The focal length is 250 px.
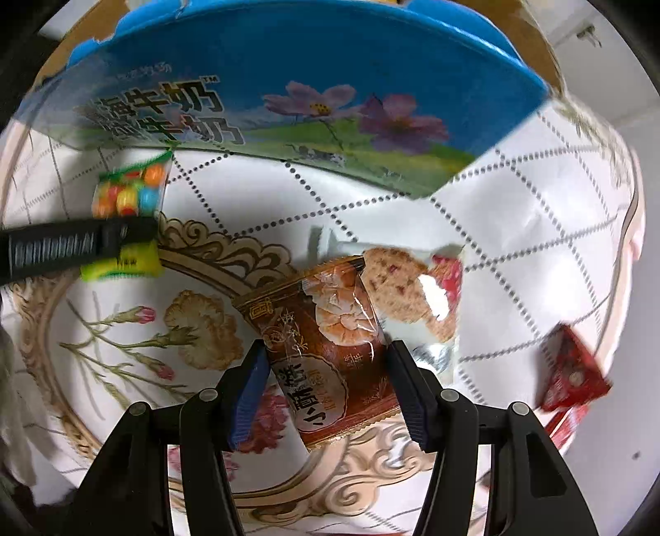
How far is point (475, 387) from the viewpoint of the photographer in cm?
12.0

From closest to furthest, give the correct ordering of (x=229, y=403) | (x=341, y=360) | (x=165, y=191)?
(x=229, y=403) → (x=341, y=360) → (x=165, y=191)

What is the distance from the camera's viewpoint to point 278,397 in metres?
0.123

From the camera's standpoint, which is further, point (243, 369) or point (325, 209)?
point (325, 209)

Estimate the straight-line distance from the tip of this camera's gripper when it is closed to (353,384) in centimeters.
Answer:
2.9

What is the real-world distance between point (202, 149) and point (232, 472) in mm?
189

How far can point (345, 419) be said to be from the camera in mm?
103

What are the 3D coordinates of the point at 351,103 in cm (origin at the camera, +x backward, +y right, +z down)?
(-6.6, 0.7, -5.5)

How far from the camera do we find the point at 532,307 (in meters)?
0.106

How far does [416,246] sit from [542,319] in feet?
0.284

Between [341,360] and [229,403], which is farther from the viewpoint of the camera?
[341,360]

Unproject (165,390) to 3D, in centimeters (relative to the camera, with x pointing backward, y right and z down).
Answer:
(-11.3, -9.3, 6.4)

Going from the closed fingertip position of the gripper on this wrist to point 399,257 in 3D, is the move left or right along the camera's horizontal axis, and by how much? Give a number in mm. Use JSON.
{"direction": "right", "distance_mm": 33}

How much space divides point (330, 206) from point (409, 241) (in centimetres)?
4.6

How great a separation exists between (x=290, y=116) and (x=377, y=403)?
12.5 centimetres

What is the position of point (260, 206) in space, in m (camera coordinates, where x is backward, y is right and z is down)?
(-0.133, -0.038, -0.040)

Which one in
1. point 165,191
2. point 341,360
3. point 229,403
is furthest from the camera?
point 165,191

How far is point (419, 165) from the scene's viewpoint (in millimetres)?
93

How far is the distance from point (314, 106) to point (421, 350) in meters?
0.119

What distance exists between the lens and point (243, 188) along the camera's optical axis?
132 millimetres

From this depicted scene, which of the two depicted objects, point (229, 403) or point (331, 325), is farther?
point (331, 325)

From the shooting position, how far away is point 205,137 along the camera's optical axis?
10.7cm

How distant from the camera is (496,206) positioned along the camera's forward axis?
112 millimetres

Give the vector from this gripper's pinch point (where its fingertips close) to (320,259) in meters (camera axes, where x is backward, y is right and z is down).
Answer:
(-0.003, -0.005, -0.046)

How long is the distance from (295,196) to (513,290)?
129 mm

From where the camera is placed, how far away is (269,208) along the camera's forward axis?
0.437 feet

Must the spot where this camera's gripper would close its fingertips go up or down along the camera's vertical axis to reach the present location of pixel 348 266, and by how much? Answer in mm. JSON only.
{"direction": "up", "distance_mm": 41}
